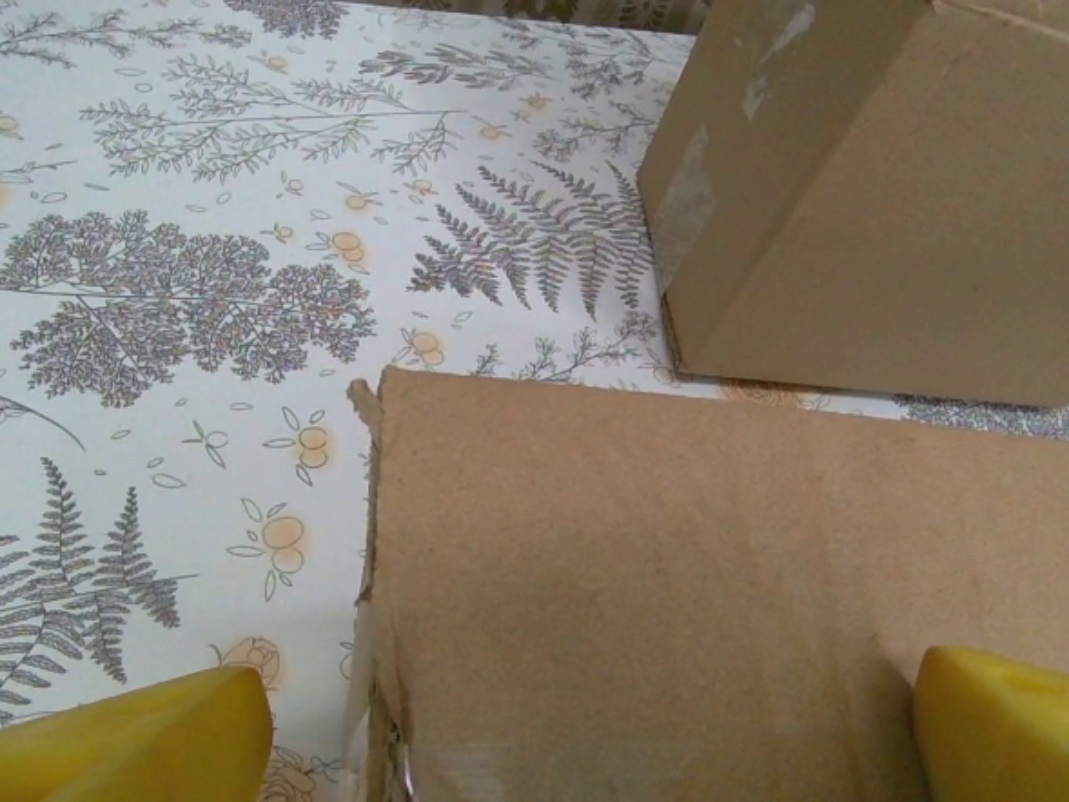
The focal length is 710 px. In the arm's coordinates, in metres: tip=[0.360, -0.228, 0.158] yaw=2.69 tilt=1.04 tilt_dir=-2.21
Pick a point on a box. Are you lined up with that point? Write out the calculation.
Box: pixel (893, 189)
Going straight down, the gripper lands at: (584, 695)
Offset right in the image ≈ 0.117 m
Offset up in the image ≈ 0.170 m
Image right, in the arm's axes = (cos(yaw), sin(yaw)) = (cos(2.69), sin(2.69)) = (-0.900, 0.436)
Image up, in the arm's axes = (-sin(yaw), cos(yaw)) = (-0.436, -0.900)
Move = offset right × image right + offset up × image up = 0.117 × (-0.900, 0.436) + 0.170 × (-0.436, -0.900) = (-0.179, -0.102) m
Target = tip + move = (0.360, -0.228) + (-0.179, -0.102) = (0.181, -0.330) m
Length of the move = √((-0.179)² + (-0.102)²) = 0.206 m
Lined up (within 0.02 m)? 0.206 ≥ 0.02, so no
